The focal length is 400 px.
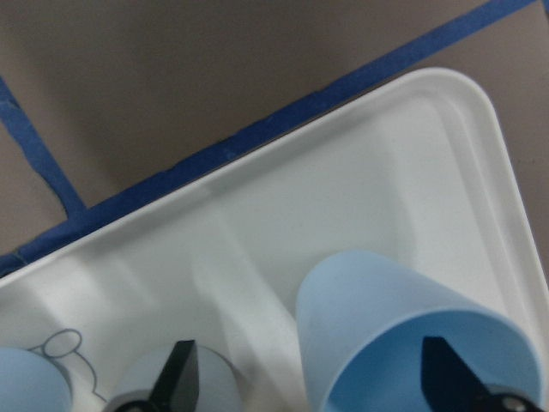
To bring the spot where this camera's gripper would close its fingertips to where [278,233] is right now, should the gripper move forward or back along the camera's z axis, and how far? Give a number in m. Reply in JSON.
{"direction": "forward", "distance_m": 0.030}

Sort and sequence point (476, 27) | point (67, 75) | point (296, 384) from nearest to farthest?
point (67, 75) → point (476, 27) → point (296, 384)

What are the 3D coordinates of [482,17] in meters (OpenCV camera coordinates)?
(0.096, -0.089, 0.186)

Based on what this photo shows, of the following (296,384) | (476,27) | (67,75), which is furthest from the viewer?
(296,384)

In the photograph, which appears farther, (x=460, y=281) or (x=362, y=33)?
(x=460, y=281)

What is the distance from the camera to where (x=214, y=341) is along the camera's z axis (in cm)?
19.8

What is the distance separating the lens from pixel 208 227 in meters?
0.185

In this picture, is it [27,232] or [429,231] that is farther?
[429,231]

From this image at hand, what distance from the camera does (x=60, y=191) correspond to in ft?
0.570

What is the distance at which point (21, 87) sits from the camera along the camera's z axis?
0.532ft

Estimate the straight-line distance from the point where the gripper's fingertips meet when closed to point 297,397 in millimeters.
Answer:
69

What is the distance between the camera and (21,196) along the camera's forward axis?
17.2 cm

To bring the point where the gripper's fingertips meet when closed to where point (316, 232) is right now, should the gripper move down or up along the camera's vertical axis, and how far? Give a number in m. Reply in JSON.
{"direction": "up", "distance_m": 0.046}

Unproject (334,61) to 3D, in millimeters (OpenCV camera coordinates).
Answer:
(26, -66, 179)

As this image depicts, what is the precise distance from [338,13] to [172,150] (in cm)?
9.5

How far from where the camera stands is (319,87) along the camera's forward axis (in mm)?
181

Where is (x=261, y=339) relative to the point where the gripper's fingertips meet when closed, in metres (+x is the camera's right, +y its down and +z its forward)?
(-0.020, 0.009, 0.042)

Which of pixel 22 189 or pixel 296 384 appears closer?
pixel 22 189

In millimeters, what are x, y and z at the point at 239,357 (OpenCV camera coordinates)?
(-19, 76, 202)

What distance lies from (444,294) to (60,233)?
0.169m

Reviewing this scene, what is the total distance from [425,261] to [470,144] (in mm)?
63

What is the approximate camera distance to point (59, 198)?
0.572 ft

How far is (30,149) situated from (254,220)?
0.330 feet

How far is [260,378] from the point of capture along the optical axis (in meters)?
0.207

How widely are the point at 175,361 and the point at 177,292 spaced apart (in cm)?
6.1

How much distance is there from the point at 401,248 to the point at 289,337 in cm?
7.3

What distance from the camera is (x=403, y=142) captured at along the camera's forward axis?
0.623 feet
